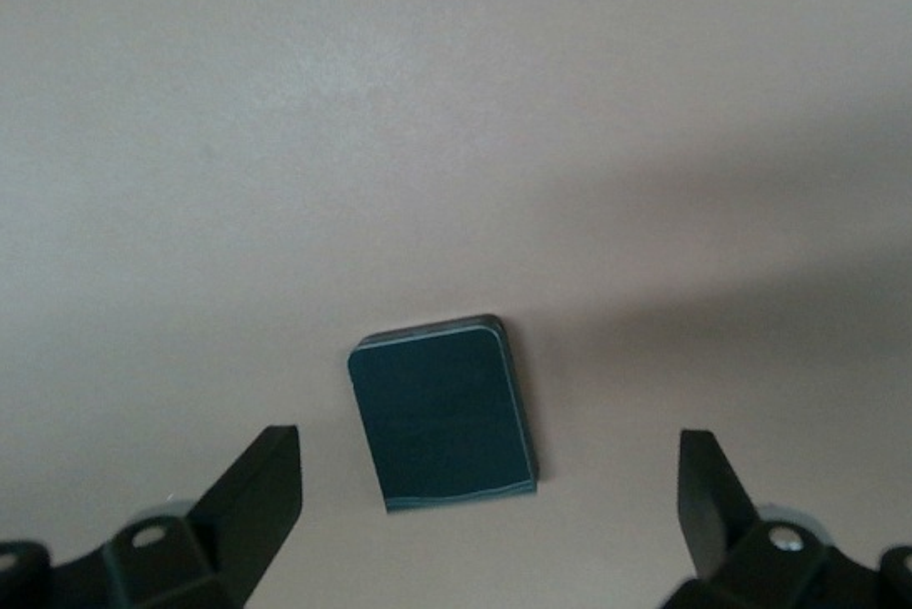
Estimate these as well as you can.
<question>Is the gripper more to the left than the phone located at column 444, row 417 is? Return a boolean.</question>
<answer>false</answer>
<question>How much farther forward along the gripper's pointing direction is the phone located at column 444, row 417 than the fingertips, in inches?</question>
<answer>Roughly 4.8in ahead of the tips.</answer>
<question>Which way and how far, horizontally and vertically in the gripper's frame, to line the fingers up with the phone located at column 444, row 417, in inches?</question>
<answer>It's 1.2in left and 1.9in down.</answer>
